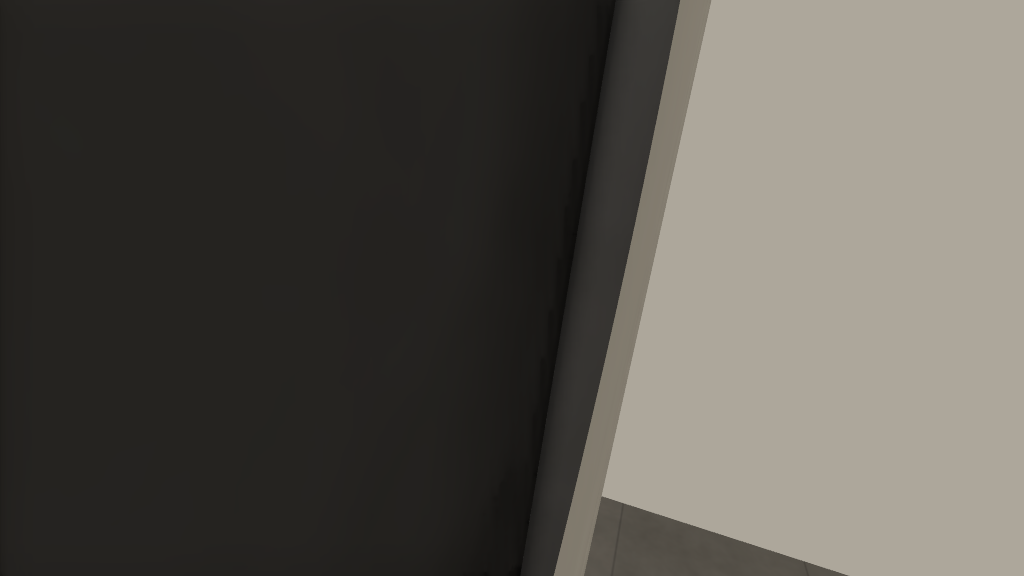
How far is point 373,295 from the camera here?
23.3cm

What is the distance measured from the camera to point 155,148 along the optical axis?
121mm

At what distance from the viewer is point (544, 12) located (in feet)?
1.265

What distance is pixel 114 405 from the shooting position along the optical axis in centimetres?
12.5

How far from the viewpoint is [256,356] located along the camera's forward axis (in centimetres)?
16.9

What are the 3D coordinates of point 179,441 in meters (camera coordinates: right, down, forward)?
(-0.098, 0.045, 0.146)

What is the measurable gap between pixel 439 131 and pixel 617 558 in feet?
5.407

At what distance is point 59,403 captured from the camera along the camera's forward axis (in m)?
0.113

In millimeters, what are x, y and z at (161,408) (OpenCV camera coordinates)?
(-98, 34, 138)

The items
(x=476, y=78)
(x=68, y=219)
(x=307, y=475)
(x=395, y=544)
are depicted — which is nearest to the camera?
(x=68, y=219)

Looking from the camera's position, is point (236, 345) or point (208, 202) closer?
point (208, 202)

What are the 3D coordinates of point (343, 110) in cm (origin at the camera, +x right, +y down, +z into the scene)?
(-6.3, -6.6, 18.5)

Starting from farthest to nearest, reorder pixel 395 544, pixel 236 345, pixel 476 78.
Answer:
pixel 395 544 > pixel 476 78 > pixel 236 345

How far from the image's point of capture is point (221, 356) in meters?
0.154

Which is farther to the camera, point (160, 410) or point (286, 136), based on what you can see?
point (286, 136)

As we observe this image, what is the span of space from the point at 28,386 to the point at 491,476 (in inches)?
19.37

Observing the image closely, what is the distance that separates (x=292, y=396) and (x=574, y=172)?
0.514 metres

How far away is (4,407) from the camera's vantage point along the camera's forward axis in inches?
4.06

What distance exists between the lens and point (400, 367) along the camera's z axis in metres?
0.276

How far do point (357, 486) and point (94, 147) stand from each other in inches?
7.90

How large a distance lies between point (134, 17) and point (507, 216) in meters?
0.306

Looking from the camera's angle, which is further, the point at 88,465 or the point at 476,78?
the point at 476,78

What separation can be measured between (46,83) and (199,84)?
3.5cm
